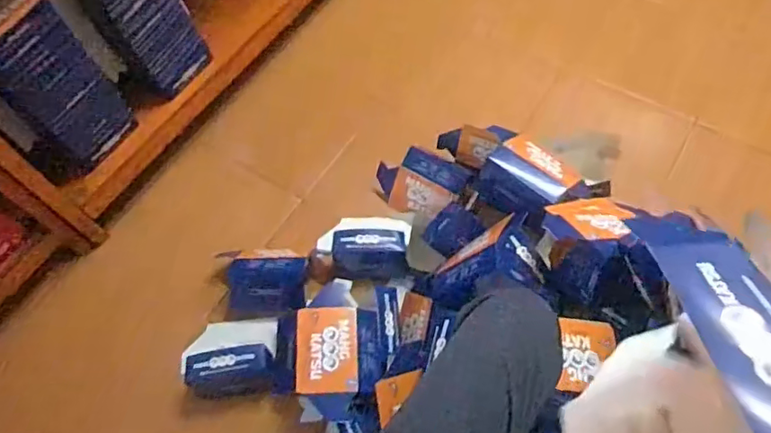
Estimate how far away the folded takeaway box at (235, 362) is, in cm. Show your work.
Edge pixels: (181, 357), (275, 357)
True span: about 21.6 cm
Span in the image = 275 - 181 = 94 px
Focal length: about 560 px
Distance = focal length * true span / span in the image = 560 * 21.6 / 94 = 128.7 cm
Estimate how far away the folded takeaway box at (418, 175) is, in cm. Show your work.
Edge pixels: (376, 176), (472, 176)
True span: about 25.9 cm
Span in the image = 472 - 376 = 96 px
Distance = focal length * true span / span in the image = 560 * 25.9 / 96 = 151.1 cm
